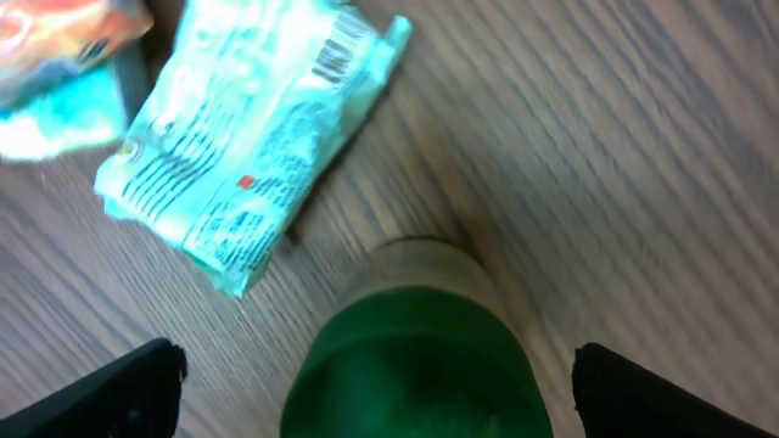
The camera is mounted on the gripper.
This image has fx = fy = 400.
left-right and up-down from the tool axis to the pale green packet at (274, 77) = 1.6 inches to the left; 2.3 inches up
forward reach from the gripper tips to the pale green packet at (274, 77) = 3.1 inches
